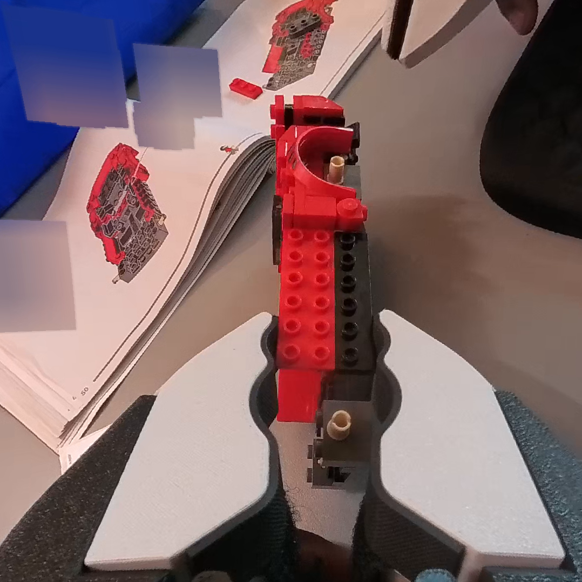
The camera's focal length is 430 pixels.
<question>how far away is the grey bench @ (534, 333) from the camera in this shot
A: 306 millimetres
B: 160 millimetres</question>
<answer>B: 160 millimetres</answer>
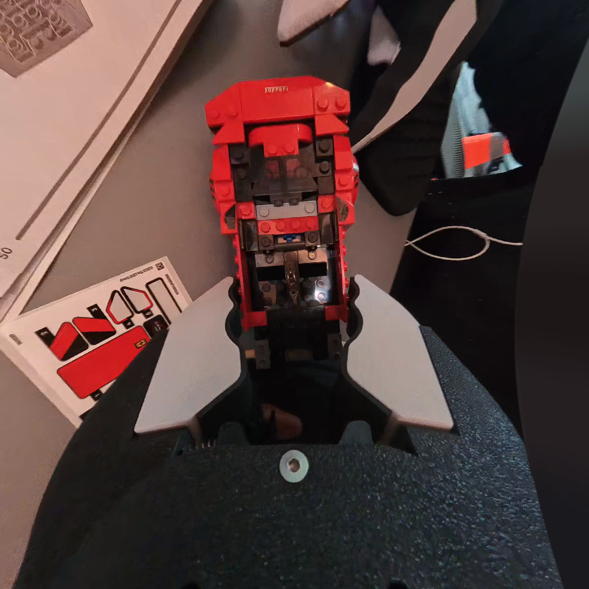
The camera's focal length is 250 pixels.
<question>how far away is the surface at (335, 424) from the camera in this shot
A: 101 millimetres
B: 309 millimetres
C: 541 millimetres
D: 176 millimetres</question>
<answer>D: 176 millimetres</answer>
